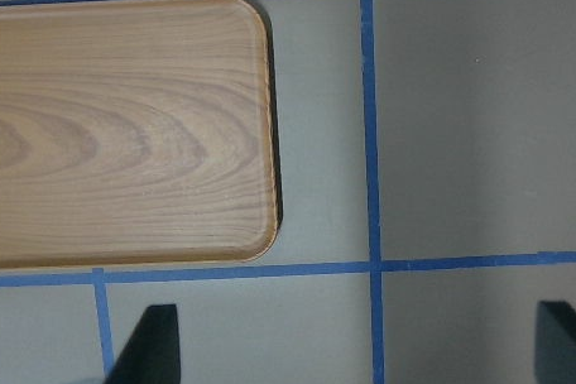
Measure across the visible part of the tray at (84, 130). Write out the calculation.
Actual span ≈ 22.5 cm
Edge pixels: (82, 4), (95, 266)
Apparent span = √((95 − 82)² + (266 − 4)²) = 262 px
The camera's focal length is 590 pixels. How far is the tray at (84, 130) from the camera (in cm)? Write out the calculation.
Depth = focal length × actual span ÷ apparent span = 590 × 22.5 ÷ 262 = 50.7 cm
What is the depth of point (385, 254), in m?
0.507
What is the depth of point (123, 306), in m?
0.519
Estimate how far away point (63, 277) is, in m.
0.516
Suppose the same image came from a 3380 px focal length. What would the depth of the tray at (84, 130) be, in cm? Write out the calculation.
Depth = focal length × actual span ÷ apparent span = 3380 × 22.5 ÷ 262 = 290.3 cm
